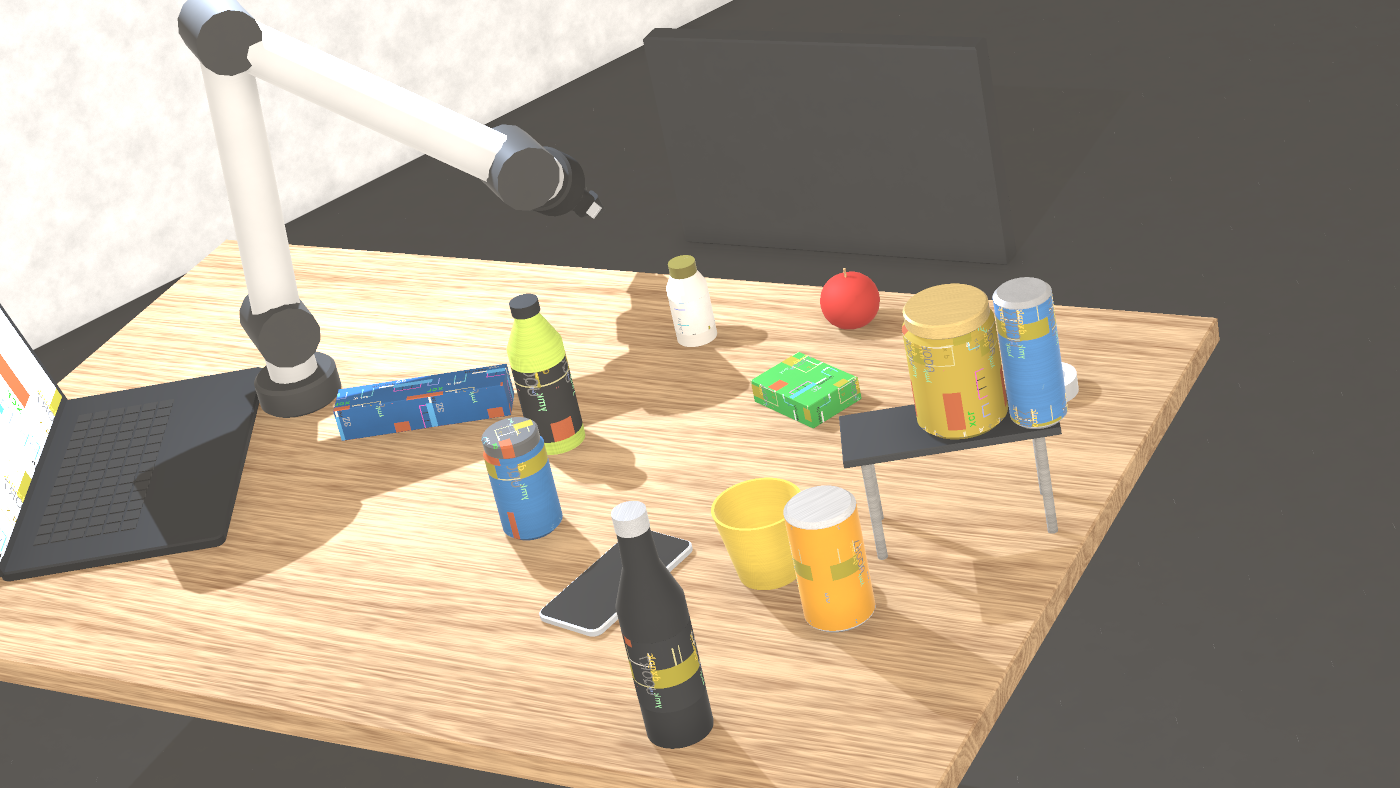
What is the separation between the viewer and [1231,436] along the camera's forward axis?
425.0cm

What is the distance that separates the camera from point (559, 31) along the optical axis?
5.88 meters

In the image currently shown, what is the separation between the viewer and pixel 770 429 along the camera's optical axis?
8.996 feet

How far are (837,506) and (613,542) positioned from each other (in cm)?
32.1

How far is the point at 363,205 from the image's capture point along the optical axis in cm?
559.0

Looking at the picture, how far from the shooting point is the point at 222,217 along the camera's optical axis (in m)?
5.48

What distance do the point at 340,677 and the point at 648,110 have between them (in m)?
3.35

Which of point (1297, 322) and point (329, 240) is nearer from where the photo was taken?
point (1297, 322)

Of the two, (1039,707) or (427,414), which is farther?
(1039,707)

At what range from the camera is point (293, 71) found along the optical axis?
2.76 metres

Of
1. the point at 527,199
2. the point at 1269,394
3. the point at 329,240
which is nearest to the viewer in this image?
the point at 527,199

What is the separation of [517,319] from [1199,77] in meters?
2.96

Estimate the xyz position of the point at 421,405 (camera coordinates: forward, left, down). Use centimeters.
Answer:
(286.0, 29.8, 1.2)

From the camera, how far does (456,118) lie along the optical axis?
2799mm

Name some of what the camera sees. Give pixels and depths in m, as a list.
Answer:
- bottle (690, 303): 2.890 m

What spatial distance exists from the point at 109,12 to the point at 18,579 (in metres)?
2.63

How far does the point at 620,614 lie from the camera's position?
226.5cm

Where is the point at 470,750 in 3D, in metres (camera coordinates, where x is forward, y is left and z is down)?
(2.383, 0.205, 0.318)
